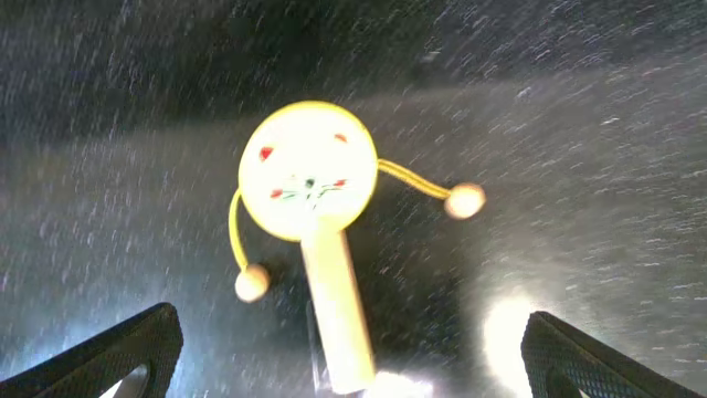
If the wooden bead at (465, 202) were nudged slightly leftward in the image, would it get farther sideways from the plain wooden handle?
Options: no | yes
no
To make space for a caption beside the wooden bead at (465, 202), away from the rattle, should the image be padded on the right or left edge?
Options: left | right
right
